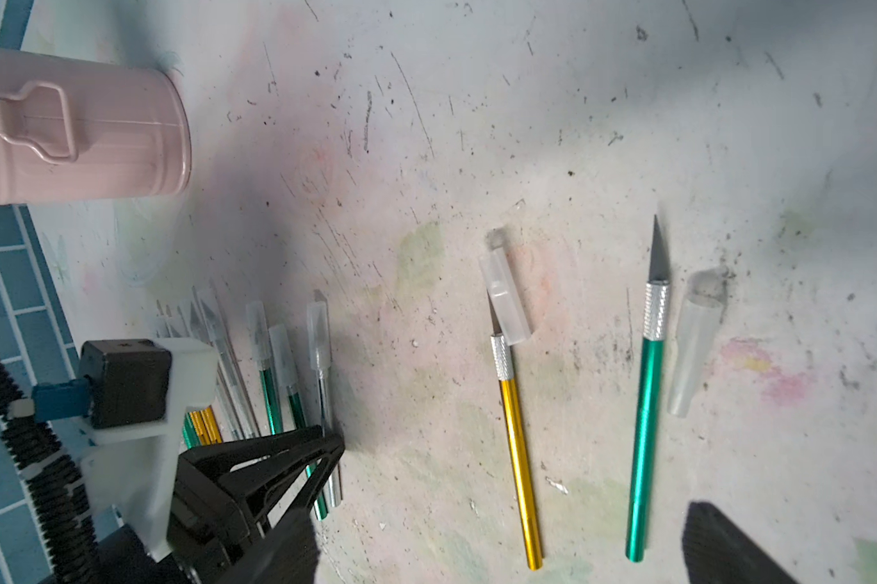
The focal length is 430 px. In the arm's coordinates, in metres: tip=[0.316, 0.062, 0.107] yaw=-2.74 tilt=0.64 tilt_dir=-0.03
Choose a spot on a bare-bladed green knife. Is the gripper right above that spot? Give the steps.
Bare-bladed green knife: at (645, 413)
Going straight down, the gripper lands at: (629, 367)
Gap right in the picture ≈ 0.009 m
Gap up in the picture ≈ -0.014 m
Picture right, in the arm's axes = (cos(yaw), sin(yaw)) = (cos(-2.74), sin(-2.74)) = (-0.920, -0.391)
Picture up, in the arm's axes = (-sin(yaw), cos(yaw)) = (0.391, -0.920)
Move = gap right × picture right + gap up × picture up = 0.009 × (-0.920, -0.391) + (-0.014) × (0.391, -0.920) = (-0.014, 0.009) m
New position = tip + move = (0.316, 0.062) + (-0.014, 0.009) = (0.302, 0.071) m
Distance to move = √((-0.014)² + 0.009²) = 0.017 m
Lined up (within 0.02 m)? 0.017 < 0.02, so yes
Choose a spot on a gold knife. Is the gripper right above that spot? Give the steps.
Gold knife: at (517, 445)
Going straight down, the gripper lands at: (629, 367)
Gap right in the picture ≈ -0.049 m
Gap up in the picture ≈ -0.048 m
Picture right, in the arm's axes = (cos(yaw), sin(yaw)) = (cos(-2.74), sin(-2.74)) = (-0.920, -0.391)
Picture up, in the arm's axes = (-sin(yaw), cos(yaw)) = (0.391, -0.920)
Move = gap right × picture right + gap up × picture up = -0.049 × (-0.920, -0.391) + (-0.048) × (0.391, -0.920) = (0.026, 0.063) m
New position = tip + move = (0.316, 0.062) + (0.026, 0.063) = (0.342, 0.125) m
Distance to move = √(0.026² + 0.063²) = 0.068 m
Lined up (within 0.02 m)? 0.068 ≥ 0.02, so no
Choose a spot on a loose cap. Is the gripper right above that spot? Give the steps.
Loose cap: at (693, 346)
Going straight down, the gripper lands at: (629, 367)
Gap right in the picture ≈ 0.025 m
Gap up in the picture ≈ 0.018 m
Picture right, in the arm's axes = (cos(yaw), sin(yaw)) = (cos(-2.74), sin(-2.74)) = (-0.920, -0.391)
Picture up, in the arm's axes = (-sin(yaw), cos(yaw)) = (0.391, -0.920)
Move = gap right × picture right + gap up × picture up = 0.025 × (-0.920, -0.391) + 0.018 × (0.391, -0.920) = (-0.016, -0.026) m
New position = tip + move = (0.316, 0.062) + (-0.016, -0.026) = (0.300, 0.036) m
Distance to move = √((-0.016)² + (-0.026)²) = 0.031 m
Lined up (within 0.02 m)? 0.031 ≥ 0.02, so no
